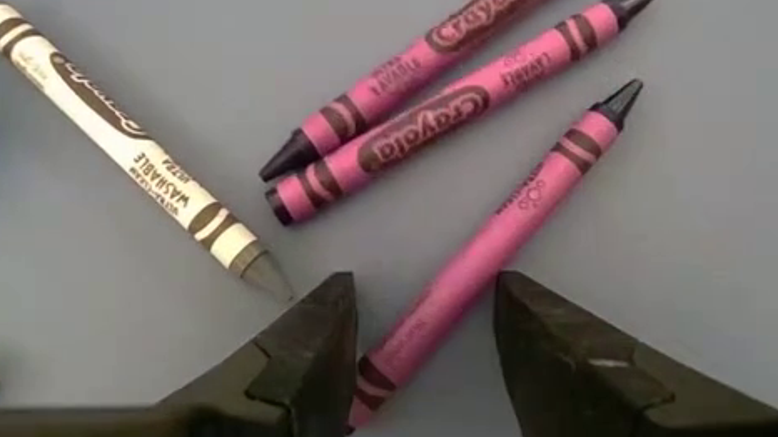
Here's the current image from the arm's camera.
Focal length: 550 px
- What lateral and vertical jog brings the TCP onto the line toward the purple wax crayon at (339, 174)?
- 19 mm left; 25 mm up
